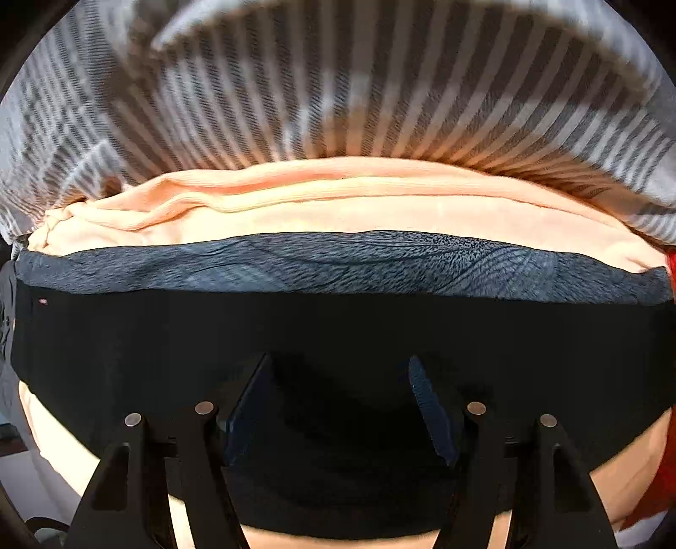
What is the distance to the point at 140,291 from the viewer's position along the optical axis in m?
0.156

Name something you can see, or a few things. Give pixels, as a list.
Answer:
- black pants (338,330)

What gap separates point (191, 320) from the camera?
145mm

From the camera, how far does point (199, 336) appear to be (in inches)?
5.54
